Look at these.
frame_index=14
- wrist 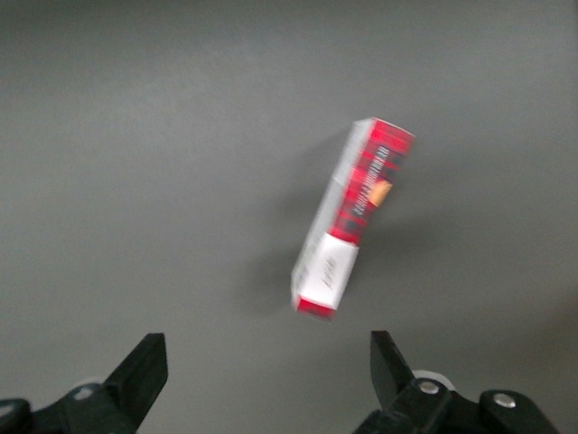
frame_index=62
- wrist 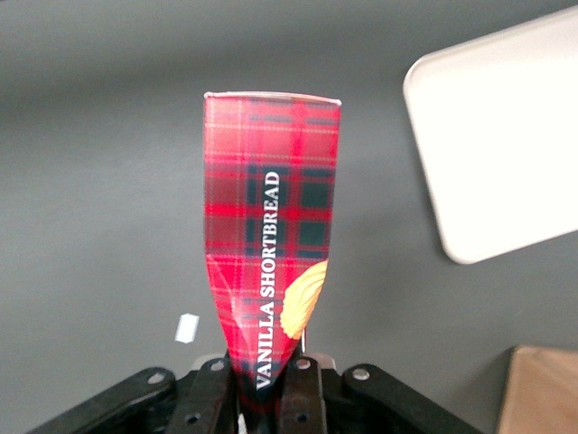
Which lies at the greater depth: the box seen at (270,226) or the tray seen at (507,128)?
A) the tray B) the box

A)

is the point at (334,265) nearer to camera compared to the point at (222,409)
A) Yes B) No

B)

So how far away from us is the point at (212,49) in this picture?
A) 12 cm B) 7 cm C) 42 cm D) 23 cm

C)

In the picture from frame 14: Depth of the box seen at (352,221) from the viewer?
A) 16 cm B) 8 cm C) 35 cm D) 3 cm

C)

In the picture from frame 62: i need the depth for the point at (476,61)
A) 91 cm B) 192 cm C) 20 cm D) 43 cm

D)

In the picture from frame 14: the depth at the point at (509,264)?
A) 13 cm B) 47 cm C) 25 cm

B)

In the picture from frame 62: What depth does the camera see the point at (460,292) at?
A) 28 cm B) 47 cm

B)

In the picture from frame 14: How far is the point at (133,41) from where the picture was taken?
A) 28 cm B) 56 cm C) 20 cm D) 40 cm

D)

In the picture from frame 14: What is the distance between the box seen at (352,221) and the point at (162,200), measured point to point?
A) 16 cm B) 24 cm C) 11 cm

B)

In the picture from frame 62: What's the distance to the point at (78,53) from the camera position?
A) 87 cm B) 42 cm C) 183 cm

B)

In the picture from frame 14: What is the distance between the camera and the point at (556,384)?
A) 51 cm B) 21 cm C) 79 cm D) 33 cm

A)

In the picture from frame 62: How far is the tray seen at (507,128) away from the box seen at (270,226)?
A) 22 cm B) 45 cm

B)

